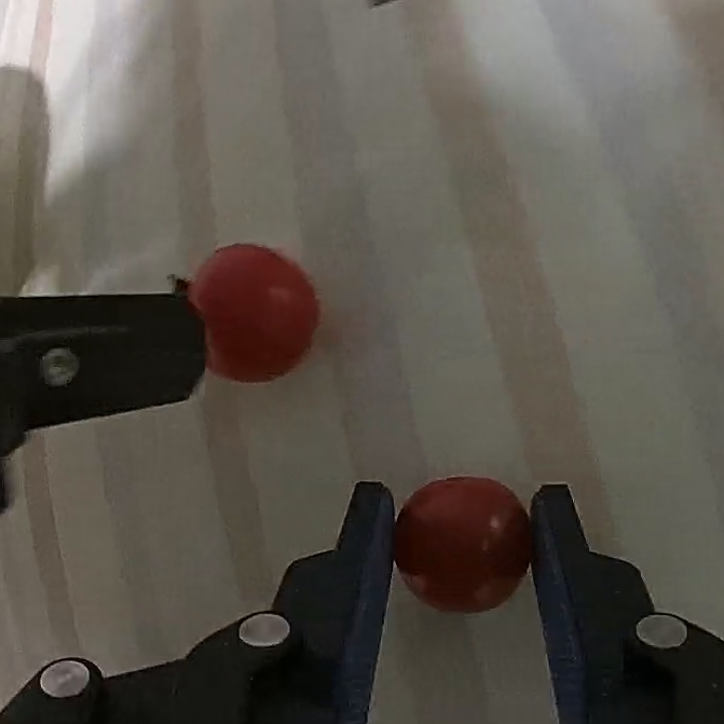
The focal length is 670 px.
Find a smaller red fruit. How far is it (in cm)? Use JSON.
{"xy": [257, 304], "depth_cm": 13.7}
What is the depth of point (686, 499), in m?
0.13
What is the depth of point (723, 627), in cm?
11.8
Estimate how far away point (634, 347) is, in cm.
13.4
